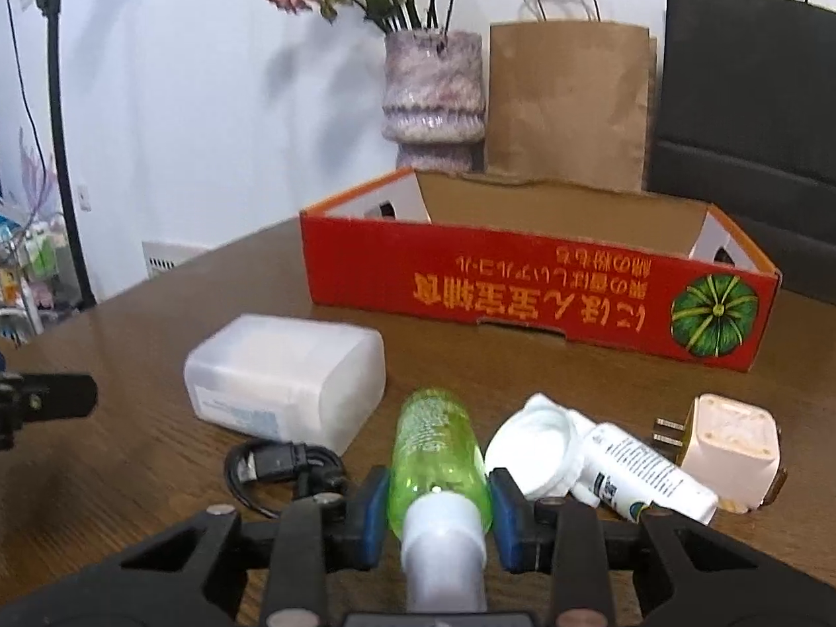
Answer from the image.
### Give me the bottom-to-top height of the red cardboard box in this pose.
~7.1 cm

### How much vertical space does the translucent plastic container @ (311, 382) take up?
~4.3 cm

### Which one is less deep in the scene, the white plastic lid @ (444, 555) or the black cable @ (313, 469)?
the white plastic lid

